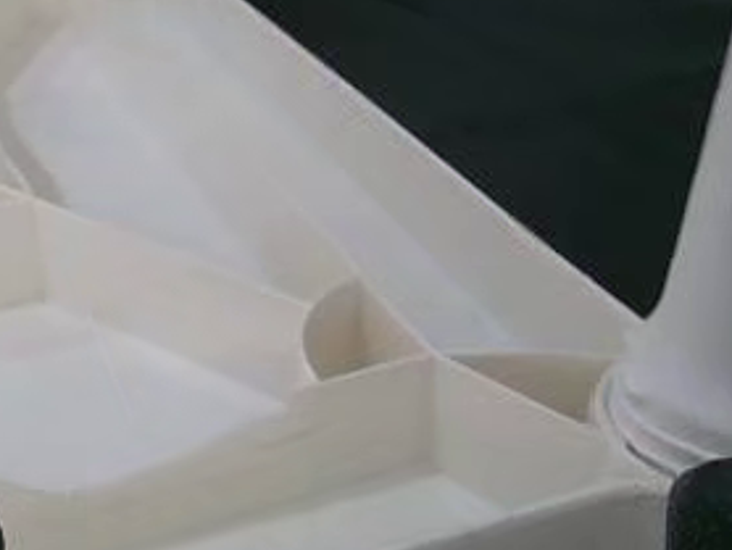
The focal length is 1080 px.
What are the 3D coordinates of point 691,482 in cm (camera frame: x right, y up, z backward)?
(3.1, -2.0, -10.2)

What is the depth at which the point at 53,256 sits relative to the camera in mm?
301

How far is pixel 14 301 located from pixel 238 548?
0.119m

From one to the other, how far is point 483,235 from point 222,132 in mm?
123

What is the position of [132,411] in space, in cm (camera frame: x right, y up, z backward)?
(-6.0, -3.6, -27.0)

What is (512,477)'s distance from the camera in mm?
235

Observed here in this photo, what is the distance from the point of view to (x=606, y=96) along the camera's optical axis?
459 millimetres

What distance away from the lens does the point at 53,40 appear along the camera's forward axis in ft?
1.573

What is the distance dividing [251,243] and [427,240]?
54 millimetres

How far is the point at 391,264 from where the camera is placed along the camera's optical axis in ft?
1.086

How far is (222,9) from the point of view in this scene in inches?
17.77

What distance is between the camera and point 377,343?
0.259 m

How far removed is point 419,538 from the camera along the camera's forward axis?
0.194 m

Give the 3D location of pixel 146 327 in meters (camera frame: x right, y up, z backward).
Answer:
(-0.060, -0.015, -0.291)

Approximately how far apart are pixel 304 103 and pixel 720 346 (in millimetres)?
222

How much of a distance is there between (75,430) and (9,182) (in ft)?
0.309

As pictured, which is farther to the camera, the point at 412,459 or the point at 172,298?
the point at 172,298

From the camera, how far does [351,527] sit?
236 mm
